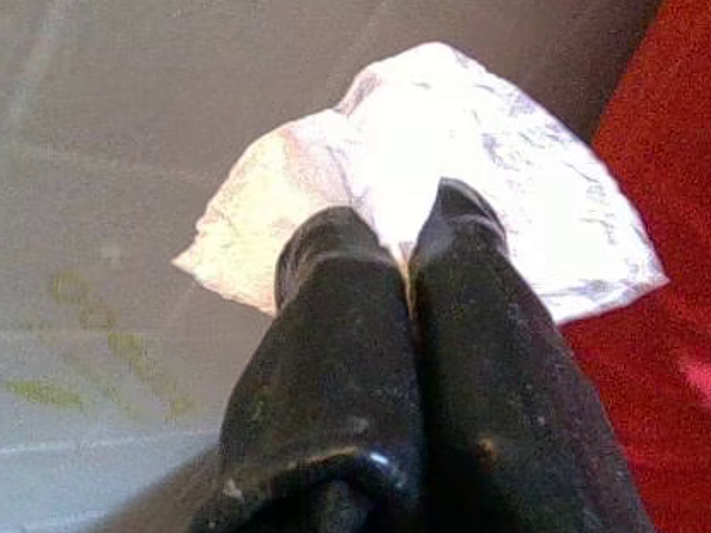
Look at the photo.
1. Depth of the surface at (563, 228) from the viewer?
The depth is 4.5in.
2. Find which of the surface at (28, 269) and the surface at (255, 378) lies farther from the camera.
The surface at (28, 269) is deeper.
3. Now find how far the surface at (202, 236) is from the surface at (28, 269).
I'd say 6.6in.
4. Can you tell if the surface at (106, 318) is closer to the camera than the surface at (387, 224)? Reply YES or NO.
NO
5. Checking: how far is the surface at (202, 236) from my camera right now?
I'd say 4.5in.
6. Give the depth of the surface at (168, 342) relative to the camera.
Roughly 12.9in.
